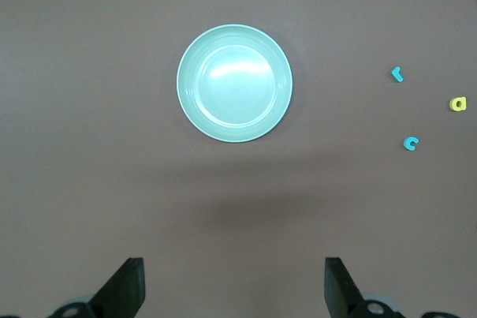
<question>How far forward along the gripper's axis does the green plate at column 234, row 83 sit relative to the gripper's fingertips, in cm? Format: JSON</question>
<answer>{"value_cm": 38.9}</answer>
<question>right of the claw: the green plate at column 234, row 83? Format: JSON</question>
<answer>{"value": false}</answer>
